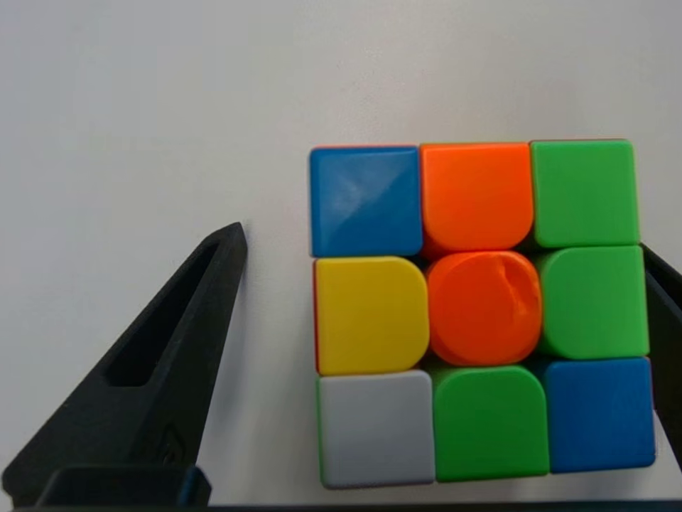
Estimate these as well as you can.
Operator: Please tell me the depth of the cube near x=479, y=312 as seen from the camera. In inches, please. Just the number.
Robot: 2.8
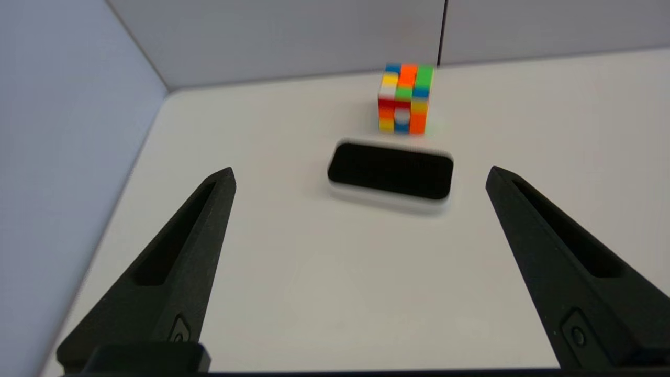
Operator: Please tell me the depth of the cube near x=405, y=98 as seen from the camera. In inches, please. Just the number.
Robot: 14.6
